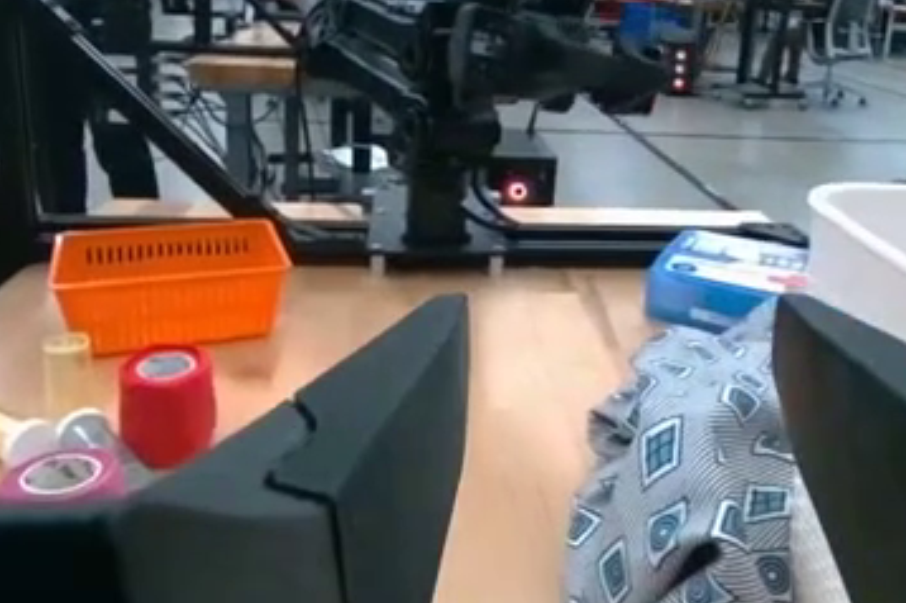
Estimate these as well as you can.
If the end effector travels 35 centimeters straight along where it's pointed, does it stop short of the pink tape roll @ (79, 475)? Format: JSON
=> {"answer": false}
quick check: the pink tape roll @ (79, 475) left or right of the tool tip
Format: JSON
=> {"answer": "left"}
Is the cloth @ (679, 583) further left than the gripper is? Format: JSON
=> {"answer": false}
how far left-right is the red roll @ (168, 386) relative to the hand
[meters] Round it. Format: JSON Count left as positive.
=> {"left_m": 0.22}
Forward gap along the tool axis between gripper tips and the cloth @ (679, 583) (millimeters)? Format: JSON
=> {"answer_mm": 99}
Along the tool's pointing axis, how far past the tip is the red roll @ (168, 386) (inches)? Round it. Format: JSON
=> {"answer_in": 11}
